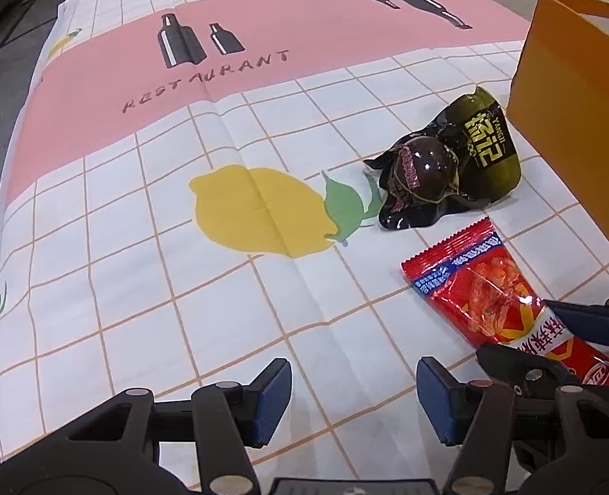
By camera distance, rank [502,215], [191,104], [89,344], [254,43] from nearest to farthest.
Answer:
1. [89,344]
2. [502,215]
3. [191,104]
4. [254,43]

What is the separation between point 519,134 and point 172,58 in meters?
0.341

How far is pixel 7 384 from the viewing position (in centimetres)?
19.4

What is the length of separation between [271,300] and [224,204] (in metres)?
0.076

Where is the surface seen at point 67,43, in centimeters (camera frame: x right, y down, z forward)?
(-36.0, -30.1, 48.1)

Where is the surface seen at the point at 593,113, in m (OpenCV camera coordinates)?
(0.182, -0.090, 0.207)

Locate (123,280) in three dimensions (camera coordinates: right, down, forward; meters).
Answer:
(-0.109, 0.018, 0.230)

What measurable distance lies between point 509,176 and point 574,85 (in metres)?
0.084

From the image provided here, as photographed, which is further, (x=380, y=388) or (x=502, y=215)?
(x=502, y=215)

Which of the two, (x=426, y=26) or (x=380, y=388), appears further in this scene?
(x=426, y=26)

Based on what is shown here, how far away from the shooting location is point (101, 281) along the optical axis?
231 mm

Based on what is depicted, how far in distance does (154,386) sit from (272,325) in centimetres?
6.9

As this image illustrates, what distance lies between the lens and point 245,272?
0.225m

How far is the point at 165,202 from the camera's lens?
0.861 ft

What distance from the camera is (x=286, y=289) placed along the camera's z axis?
0.217 meters

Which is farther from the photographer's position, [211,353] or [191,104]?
[191,104]

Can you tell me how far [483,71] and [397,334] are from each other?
287 mm

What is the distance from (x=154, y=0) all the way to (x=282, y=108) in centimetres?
41.5

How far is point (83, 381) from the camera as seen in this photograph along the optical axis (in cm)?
19.5

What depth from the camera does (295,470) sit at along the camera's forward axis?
0.536 feet

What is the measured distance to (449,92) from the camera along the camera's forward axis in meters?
0.320

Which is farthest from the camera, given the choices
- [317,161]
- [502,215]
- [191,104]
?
[191,104]

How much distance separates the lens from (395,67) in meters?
0.346
